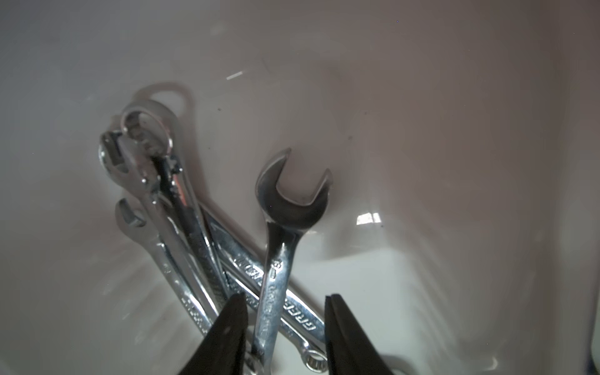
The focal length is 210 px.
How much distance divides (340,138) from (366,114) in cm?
1.4

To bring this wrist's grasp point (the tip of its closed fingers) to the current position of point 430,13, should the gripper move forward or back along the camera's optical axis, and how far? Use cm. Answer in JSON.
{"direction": "back", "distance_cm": 2.1}

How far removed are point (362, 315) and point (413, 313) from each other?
0.095ft

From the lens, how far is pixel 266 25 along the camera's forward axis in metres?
0.079

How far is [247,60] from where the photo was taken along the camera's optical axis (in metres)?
0.084

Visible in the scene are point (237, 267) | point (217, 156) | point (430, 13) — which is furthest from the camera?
point (237, 267)

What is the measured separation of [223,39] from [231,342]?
10.3cm

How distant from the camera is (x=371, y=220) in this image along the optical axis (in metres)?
0.107

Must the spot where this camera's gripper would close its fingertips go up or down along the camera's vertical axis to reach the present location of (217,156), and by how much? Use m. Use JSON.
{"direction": "up", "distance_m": 0.064}

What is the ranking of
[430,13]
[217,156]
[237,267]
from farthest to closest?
[237,267] > [217,156] > [430,13]

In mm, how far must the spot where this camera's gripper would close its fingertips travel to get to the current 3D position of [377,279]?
54

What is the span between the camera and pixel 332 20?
7.7 cm

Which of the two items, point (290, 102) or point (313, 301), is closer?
point (290, 102)

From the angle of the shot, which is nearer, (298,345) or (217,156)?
(217,156)

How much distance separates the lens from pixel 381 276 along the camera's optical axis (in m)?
0.119

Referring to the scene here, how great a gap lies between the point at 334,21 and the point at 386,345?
171mm

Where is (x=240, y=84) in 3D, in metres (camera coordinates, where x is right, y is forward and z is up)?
(-0.021, 0.087, 0.039)

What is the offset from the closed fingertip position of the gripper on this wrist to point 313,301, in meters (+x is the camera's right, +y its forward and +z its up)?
(0.013, 0.038, -0.017)

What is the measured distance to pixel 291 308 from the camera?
13.3cm

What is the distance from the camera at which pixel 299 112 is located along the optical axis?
0.291 feet

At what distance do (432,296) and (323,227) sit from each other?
0.241 ft

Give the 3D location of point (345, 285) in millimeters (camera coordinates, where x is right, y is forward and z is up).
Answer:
(32, 125, -55)

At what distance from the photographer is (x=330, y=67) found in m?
0.082

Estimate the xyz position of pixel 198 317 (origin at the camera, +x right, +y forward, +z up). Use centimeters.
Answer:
(-6.1, 13.8, -8.0)

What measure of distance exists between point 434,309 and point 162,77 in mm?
179

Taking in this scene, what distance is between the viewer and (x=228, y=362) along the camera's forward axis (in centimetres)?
6.9

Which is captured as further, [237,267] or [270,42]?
[237,267]
